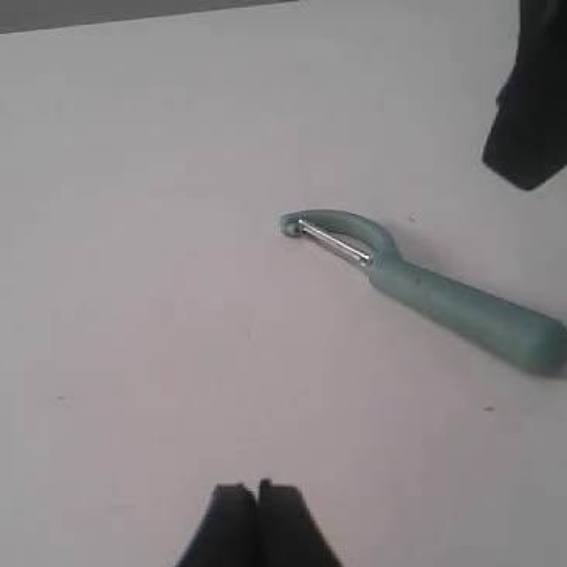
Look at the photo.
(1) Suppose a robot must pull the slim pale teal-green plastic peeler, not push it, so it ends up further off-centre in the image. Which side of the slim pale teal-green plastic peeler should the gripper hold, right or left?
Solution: right
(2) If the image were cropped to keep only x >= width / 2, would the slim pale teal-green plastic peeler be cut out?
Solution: no
